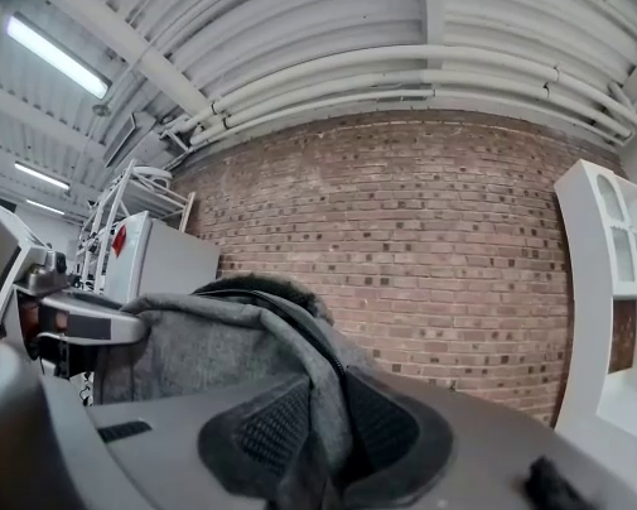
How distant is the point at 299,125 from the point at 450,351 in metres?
1.865

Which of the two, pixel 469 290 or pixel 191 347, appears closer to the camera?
pixel 191 347

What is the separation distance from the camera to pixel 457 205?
2.868ft

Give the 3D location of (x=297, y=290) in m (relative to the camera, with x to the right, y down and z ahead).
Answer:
(-0.017, 0.028, 0.147)

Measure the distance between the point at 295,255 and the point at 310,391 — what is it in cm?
103.5

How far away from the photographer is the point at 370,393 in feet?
0.249

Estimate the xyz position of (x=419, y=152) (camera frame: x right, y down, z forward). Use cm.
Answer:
(61.1, -65.1, 103.1)

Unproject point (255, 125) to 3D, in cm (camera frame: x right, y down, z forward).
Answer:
(-52.8, -107.8, 141.8)

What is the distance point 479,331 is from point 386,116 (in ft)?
4.864

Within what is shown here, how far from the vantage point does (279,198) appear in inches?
50.28

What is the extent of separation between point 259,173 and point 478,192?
148.8 centimetres

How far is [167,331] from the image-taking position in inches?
5.40

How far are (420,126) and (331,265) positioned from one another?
1122mm

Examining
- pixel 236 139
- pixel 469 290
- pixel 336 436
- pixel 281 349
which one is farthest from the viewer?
pixel 236 139

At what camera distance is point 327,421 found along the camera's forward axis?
0.278ft

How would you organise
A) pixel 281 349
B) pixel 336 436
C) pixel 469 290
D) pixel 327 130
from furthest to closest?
pixel 327 130 > pixel 469 290 > pixel 281 349 > pixel 336 436

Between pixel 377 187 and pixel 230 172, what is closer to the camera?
pixel 377 187

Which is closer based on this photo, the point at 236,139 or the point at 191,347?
the point at 191,347

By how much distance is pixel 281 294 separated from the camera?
0.480 feet

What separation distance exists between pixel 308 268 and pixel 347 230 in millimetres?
303

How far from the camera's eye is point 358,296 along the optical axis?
930mm

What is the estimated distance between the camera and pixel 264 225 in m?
1.261

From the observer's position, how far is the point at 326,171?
3.976ft
